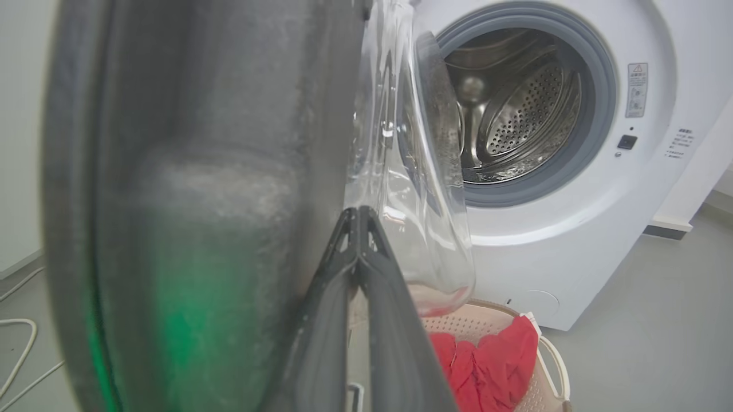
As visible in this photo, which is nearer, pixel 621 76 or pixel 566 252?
pixel 621 76

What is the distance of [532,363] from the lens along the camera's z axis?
1.577 feet

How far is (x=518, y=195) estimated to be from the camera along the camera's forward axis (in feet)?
1.747

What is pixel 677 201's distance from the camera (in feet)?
3.230

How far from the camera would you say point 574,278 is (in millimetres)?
573

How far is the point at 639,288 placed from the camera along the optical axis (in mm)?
824

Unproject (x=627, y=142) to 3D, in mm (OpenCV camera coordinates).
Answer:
(430, -95, 441)

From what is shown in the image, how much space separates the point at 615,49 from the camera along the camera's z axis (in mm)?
386

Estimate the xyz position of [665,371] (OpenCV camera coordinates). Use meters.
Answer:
(0.704, 0.400, 0.604)

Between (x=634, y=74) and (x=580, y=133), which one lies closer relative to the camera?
(x=634, y=74)

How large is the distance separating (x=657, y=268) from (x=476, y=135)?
2.544ft

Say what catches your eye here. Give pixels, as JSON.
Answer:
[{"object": "green glow", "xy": [172, 320]}]

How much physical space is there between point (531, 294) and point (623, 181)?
29.8 cm

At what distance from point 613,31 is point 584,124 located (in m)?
0.140

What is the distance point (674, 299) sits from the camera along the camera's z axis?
2.583ft

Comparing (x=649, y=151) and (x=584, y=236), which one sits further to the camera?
(x=584, y=236)

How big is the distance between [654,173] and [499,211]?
9.77 inches

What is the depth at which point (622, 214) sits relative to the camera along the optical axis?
18.95 inches
